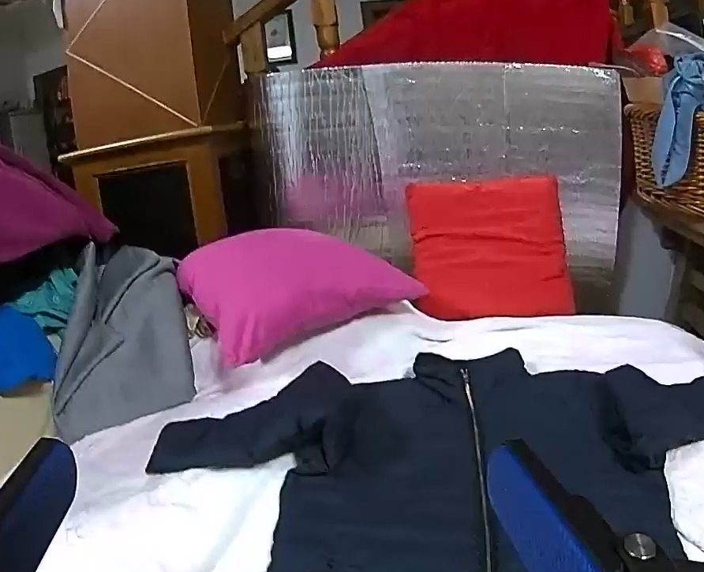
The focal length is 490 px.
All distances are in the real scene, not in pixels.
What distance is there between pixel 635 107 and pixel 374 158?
0.697 metres

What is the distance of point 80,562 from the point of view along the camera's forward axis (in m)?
0.432

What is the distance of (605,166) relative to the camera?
114.6 cm

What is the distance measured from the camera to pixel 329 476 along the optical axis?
22.56 inches

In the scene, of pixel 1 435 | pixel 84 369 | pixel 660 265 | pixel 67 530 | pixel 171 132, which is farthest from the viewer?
pixel 660 265

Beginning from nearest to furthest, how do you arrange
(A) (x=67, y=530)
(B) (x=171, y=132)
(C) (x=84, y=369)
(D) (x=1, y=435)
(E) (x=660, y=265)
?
(A) (x=67, y=530) → (D) (x=1, y=435) → (C) (x=84, y=369) → (B) (x=171, y=132) → (E) (x=660, y=265)

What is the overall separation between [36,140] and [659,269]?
533.6 cm

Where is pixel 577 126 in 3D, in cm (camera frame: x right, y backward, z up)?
(60.7, -113.2, 41.6)

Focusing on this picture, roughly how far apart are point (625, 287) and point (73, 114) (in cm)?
163.9

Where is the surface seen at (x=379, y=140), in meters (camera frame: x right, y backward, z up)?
(0.079, -1.238, 0.384)

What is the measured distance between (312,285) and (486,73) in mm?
755

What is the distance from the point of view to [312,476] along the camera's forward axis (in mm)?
572

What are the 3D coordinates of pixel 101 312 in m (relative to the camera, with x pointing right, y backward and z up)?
(-0.483, -0.845, -0.050)

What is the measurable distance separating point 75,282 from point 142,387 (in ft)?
0.837

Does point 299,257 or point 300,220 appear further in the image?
point 300,220

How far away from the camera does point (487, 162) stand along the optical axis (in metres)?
1.223

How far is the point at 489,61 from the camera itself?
3.709ft

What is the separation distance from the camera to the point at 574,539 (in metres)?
0.073

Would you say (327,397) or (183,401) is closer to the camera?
(327,397)

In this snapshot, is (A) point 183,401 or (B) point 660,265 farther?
(B) point 660,265

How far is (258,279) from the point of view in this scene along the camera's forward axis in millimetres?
823

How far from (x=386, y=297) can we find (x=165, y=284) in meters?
0.439

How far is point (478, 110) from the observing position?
1.173 m
